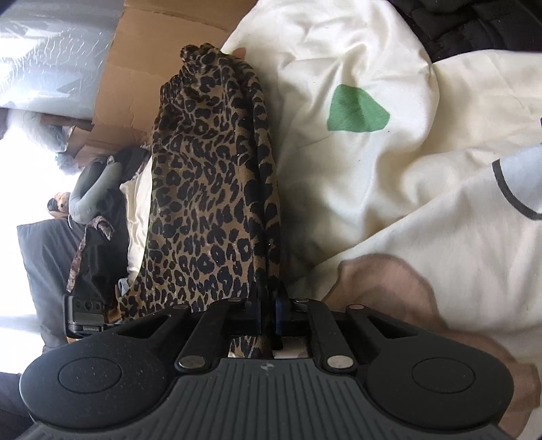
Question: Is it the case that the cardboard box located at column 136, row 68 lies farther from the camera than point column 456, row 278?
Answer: yes

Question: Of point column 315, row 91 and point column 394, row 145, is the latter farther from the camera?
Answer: no

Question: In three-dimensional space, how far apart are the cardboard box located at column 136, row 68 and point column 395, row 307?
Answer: about 0.627 meters

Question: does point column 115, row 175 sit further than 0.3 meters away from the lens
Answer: yes

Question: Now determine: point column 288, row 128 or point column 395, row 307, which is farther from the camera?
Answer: point column 288, row 128

